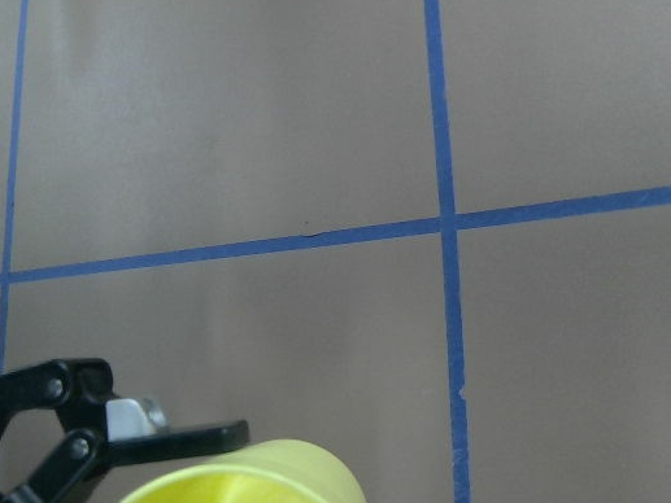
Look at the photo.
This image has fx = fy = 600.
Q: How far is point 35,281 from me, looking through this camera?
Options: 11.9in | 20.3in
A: 20.3in
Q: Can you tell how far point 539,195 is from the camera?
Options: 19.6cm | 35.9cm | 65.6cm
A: 35.9cm
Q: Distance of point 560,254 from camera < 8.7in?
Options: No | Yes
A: No
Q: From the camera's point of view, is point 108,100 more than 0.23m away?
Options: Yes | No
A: Yes
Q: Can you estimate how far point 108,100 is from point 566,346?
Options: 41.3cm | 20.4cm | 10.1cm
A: 41.3cm
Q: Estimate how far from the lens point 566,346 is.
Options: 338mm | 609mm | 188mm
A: 338mm
